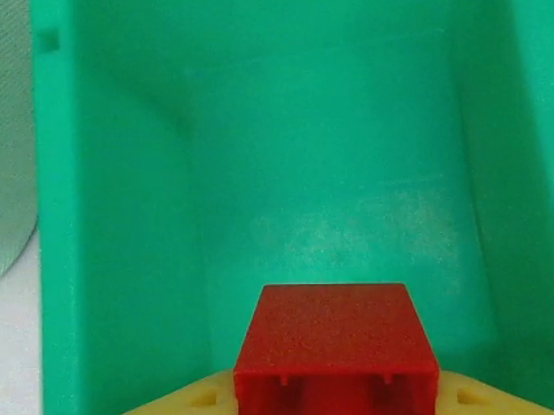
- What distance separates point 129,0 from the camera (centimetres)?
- Estimated at 15.2 cm.
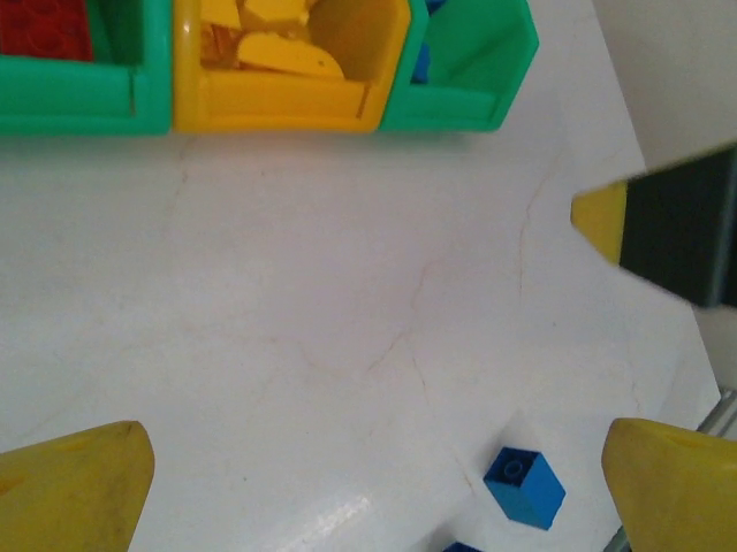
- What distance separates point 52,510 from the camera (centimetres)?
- Estimated at 6.7 cm.
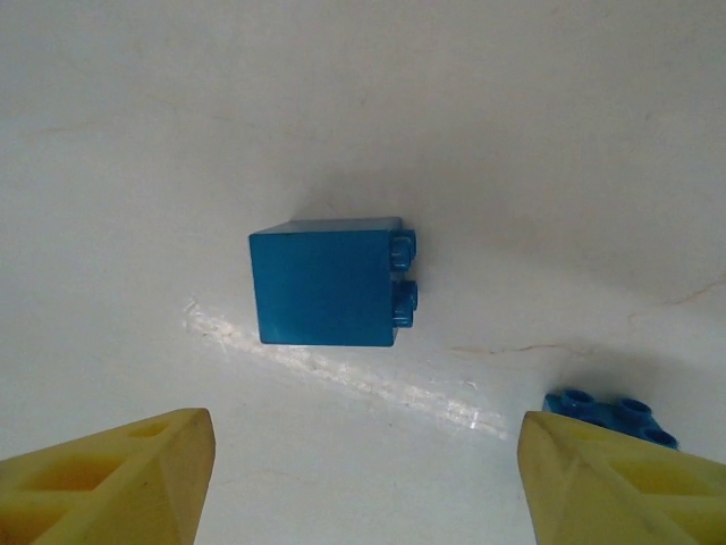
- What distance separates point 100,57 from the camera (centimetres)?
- Estimated at 15.0 cm.
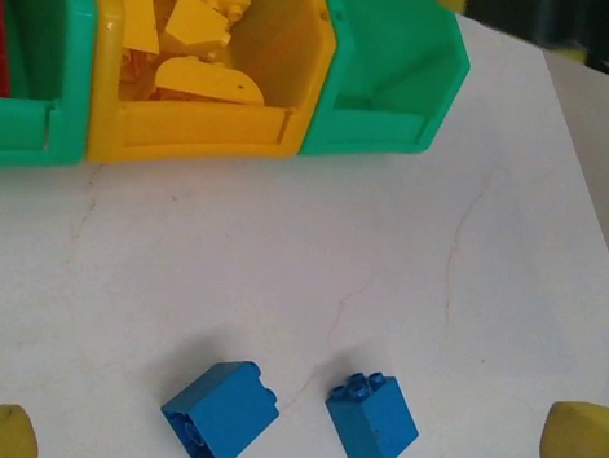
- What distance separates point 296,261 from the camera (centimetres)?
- Estimated at 31.3 cm.
